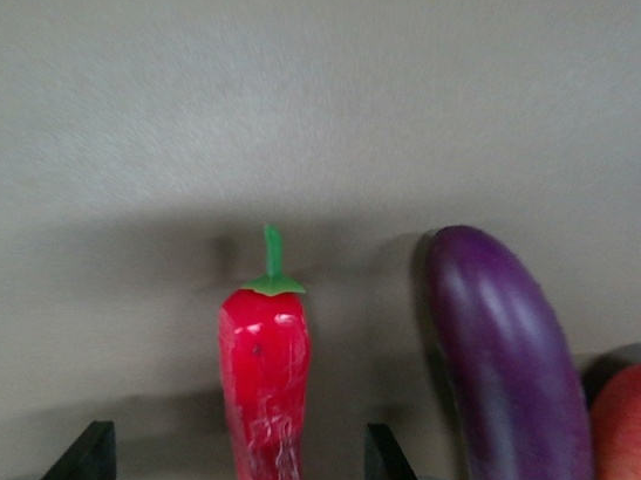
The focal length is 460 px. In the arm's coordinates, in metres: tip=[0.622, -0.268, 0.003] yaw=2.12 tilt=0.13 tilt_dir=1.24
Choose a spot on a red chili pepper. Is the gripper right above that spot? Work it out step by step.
Red chili pepper: at (264, 340)
Spot straight below the gripper: (241, 435)
Gap right in the image ~ 0.009 m
Gap up in the image ~ 0.043 m
Image right, in the arm's axes = (cos(yaw), sin(yaw)) = (cos(2.12), sin(2.12)) = (-0.522, 0.853)
Image up, in the arm's axes = (-sin(yaw), cos(yaw)) = (-0.853, -0.522)
Move = gap right * image right + gap up * image up = 0.009 * (-0.522, 0.853) + 0.043 * (-0.853, -0.522) = (-0.041, -0.015) m
Goal = tip + move = (0.622, -0.268) + (-0.041, -0.015) = (0.581, -0.283) m
Distance to move = sqrt((-0.041)**2 + (-0.015)**2) = 0.044 m
Lined up (within 0.02 m)? 0.044 >= 0.02, so no
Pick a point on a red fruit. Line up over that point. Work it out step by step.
Red fruit: at (615, 410)
Spot straight below the gripper: (241, 435)
Gap right in the image ~ 0.134 m
Gap up in the image ~ 0.007 m
Image right, in the arm's axes = (cos(yaw), sin(yaw)) = (cos(2.12), sin(2.12)) = (-0.522, 0.853)
Image up, in the arm's axes = (-sin(yaw), cos(yaw)) = (-0.853, -0.522)
Move = gap right * image right + gap up * image up = 0.134 * (-0.522, 0.853) + 0.007 * (-0.853, -0.522) = (-0.076, 0.111) m
Goal = tip + move = (0.622, -0.268) + (-0.076, 0.111) = (0.546, -0.157) m
Distance to move = sqrt((-0.076)**2 + 0.111**2) = 0.135 m
Lined up before moving (within 0.02 m)? 0.135 >= 0.02, so no
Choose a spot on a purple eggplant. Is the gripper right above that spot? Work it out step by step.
Purple eggplant: at (515, 378)
Spot straight below the gripper: (241, 435)
Gap right in the image ~ 0.087 m
Gap up in the image ~ 0.028 m
Image right, in the arm's axes = (cos(yaw), sin(yaw)) = (cos(2.12), sin(2.12)) = (-0.522, 0.853)
Image up, in the arm's axes = (-sin(yaw), cos(yaw)) = (-0.853, -0.522)
Move = gap right * image right + gap up * image up = 0.087 * (-0.522, 0.853) + 0.028 * (-0.853, -0.522) = (-0.069, 0.060) m
Goal = tip + move = (0.622, -0.268) + (-0.069, 0.060) = (0.553, -0.208) m
Distance to move = sqrt((-0.069)**2 + 0.060**2) = 0.091 m
Lined up (within 0.02 m)? 0.091 >= 0.02, so no
